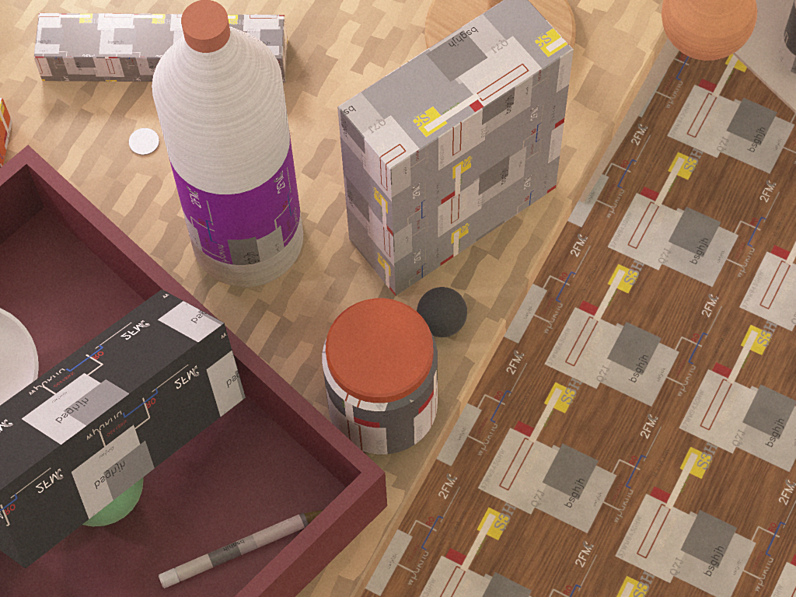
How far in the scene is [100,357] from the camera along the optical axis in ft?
4.297

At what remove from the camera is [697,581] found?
233.7 cm

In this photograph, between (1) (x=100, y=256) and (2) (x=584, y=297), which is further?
(2) (x=584, y=297)

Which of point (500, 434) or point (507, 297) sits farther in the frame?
point (500, 434)

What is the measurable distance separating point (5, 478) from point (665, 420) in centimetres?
133.8

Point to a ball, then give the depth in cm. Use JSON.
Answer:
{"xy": [443, 311], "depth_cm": 141.9}

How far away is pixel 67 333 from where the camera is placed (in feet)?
4.768

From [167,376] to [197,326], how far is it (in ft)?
0.150

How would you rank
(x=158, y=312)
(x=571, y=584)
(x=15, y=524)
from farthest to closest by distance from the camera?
1. (x=571, y=584)
2. (x=158, y=312)
3. (x=15, y=524)

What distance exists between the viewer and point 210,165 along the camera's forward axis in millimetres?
1291

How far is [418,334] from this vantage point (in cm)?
132.6

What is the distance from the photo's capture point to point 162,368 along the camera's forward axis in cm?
129.0

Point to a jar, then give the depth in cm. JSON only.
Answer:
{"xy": [381, 375], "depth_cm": 131.4}

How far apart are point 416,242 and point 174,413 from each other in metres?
0.228

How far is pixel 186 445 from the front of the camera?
4.638ft

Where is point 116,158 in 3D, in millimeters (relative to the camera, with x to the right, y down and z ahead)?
(-226, -113, 1520)

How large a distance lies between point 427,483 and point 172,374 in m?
1.128

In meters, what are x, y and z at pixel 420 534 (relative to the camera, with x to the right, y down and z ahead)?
(0.028, 0.295, 2.368)

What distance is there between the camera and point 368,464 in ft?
4.361
